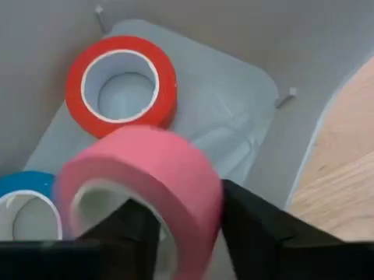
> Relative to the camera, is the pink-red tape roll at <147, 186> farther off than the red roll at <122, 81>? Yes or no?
No.
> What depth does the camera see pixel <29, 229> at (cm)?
13.5 cm.
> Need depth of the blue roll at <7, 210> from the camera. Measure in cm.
12.8 cm.
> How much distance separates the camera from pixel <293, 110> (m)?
0.130 m.
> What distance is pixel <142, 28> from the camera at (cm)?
16.4 cm.
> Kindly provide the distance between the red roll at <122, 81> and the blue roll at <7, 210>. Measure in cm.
9.7 cm.
